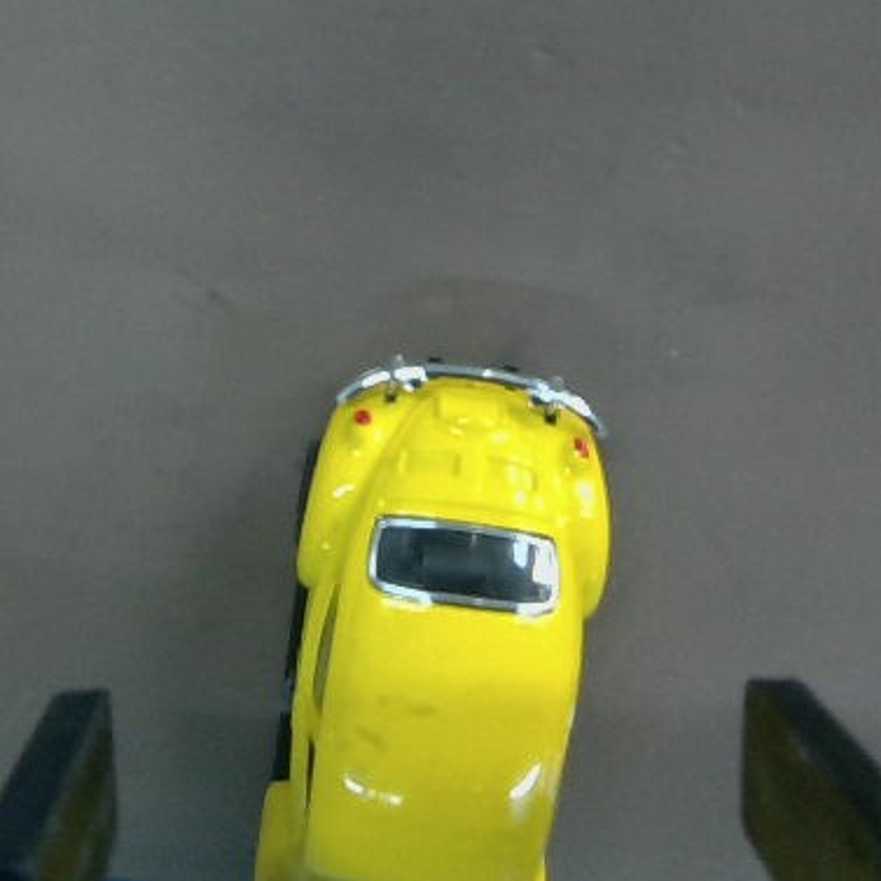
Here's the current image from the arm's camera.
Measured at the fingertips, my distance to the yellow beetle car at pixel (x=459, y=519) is 3 cm.
